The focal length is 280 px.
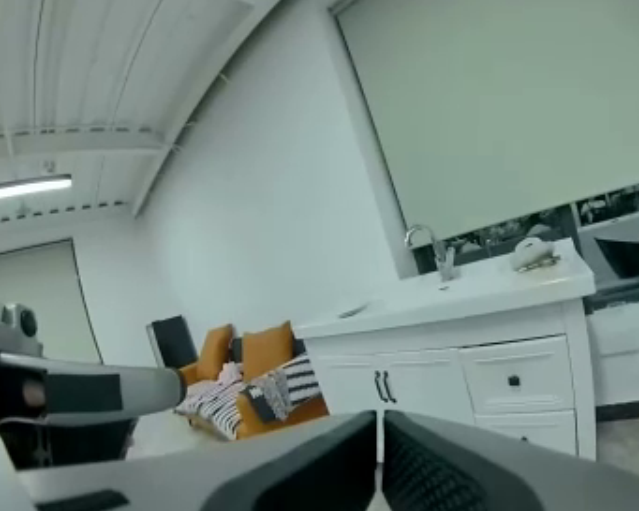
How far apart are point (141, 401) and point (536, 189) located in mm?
1400

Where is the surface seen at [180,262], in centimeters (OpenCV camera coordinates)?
(-166.5, 7.5, 334.7)

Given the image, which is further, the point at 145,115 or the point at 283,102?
the point at 145,115

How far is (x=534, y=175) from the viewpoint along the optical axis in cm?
99.6

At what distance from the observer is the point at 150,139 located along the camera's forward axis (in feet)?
9.34

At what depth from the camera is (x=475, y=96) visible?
1126 millimetres

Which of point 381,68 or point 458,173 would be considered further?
point 381,68

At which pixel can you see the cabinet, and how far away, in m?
(458,379), 0.716 m

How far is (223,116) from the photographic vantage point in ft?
7.45

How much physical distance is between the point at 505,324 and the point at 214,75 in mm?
2642

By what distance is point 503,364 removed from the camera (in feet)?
2.02

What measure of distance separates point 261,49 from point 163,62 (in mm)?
897

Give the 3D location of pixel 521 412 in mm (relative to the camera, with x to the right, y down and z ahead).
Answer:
(546, 441, 586)

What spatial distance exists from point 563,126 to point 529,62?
0.34 m

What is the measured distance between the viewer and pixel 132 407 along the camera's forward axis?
0.14 metres

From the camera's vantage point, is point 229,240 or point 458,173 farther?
point 229,240

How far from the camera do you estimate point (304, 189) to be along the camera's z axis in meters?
1.71

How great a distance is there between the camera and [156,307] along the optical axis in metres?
4.35
